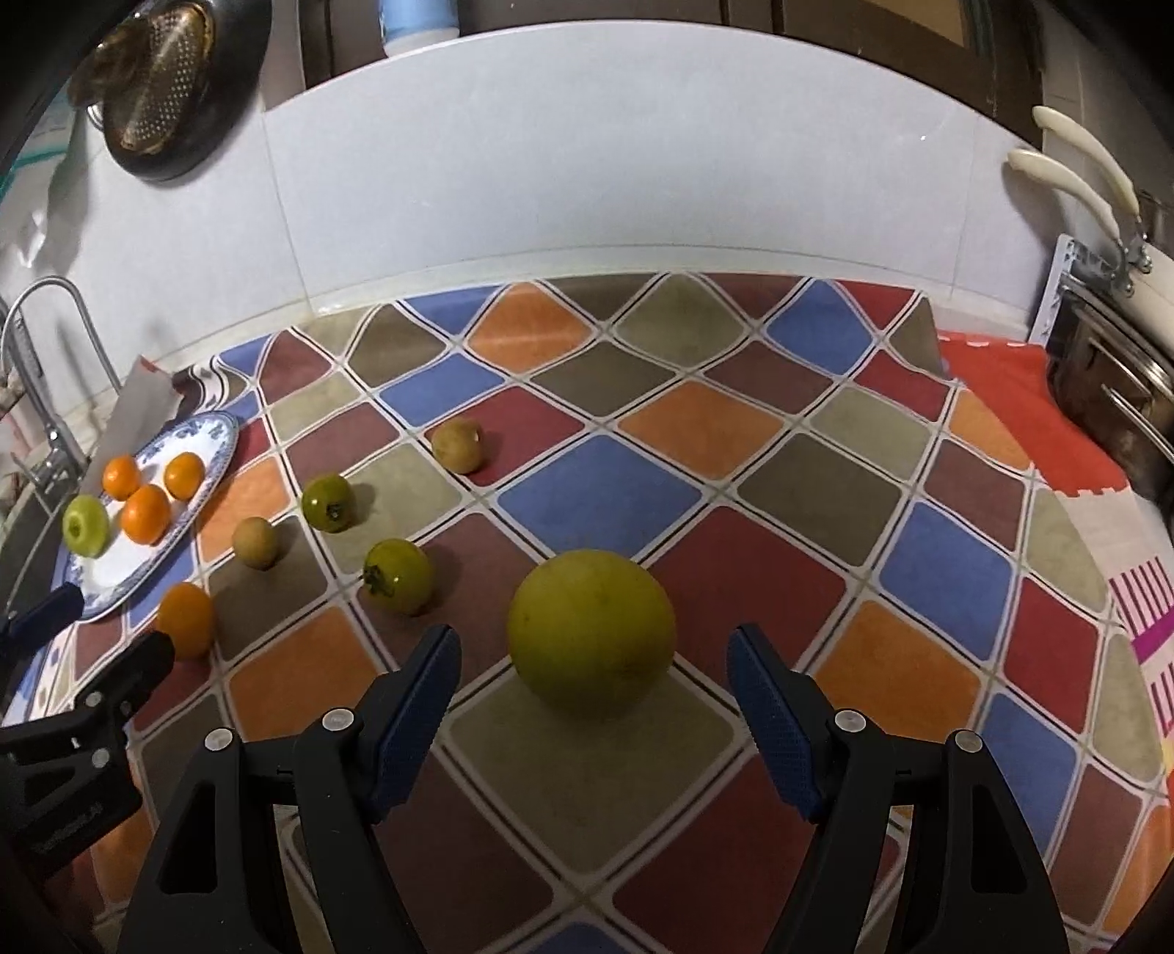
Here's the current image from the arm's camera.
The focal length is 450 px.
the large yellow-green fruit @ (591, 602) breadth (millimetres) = 46
